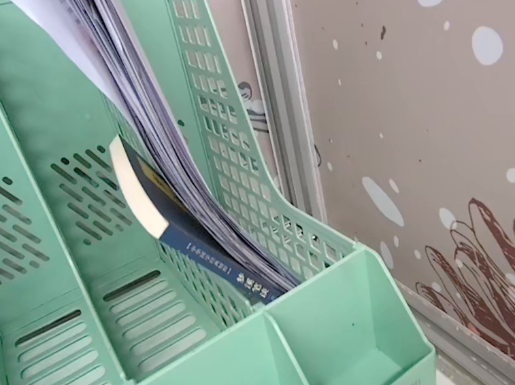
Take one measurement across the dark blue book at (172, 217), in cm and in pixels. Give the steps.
Real size ~ 12.2 cm
Edges: (114, 164), (264, 303)
Apparent size = sqrt((264 - 114)**2 + (303 - 164)**2) = 205 px
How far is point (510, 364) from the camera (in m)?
0.38
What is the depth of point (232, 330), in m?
0.27
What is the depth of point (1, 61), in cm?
37.4
